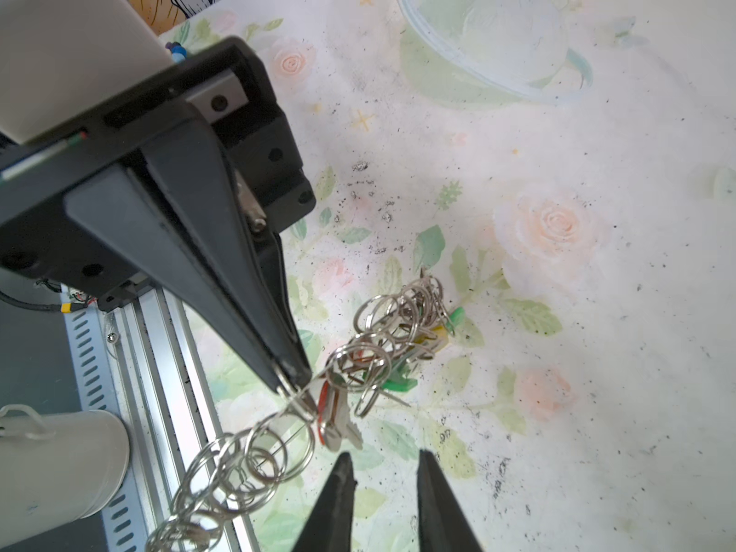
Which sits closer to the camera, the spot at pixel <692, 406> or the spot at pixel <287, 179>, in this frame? the spot at pixel <287, 179>
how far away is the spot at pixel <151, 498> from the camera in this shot 29.5 centimetres
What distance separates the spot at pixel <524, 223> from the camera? 30.5 centimetres
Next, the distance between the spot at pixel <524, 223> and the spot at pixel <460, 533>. 30.0 centimetres
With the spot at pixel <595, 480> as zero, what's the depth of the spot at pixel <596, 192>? 6.9 centimetres
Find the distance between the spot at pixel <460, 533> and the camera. 5.8 centimetres
